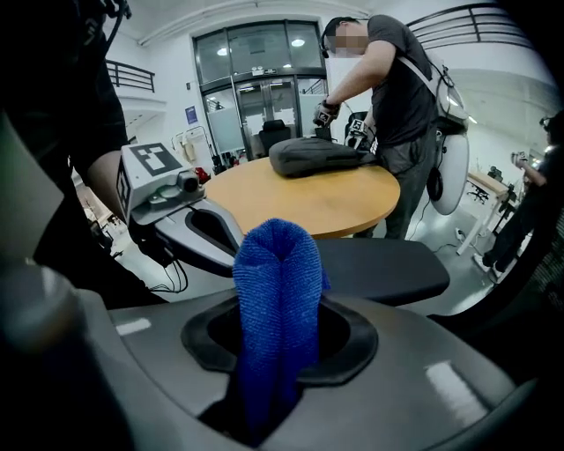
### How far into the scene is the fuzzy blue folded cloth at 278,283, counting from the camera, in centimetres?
8.2

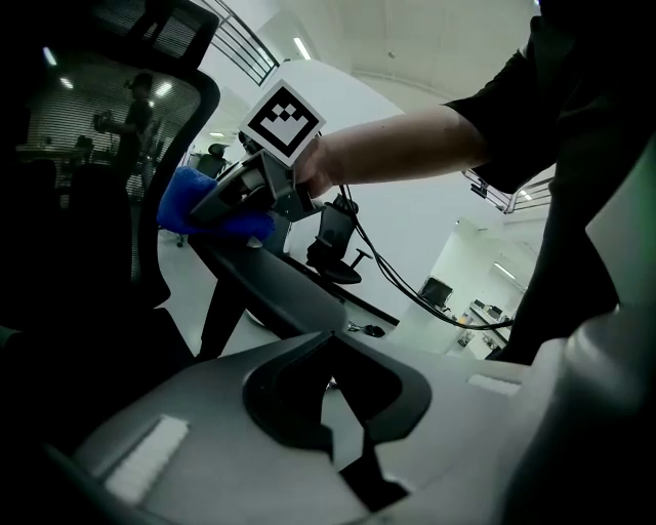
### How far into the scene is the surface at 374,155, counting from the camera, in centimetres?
16.0

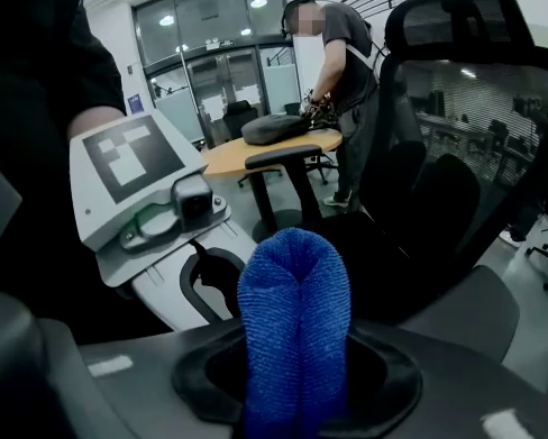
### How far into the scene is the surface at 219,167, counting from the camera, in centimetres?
76.4

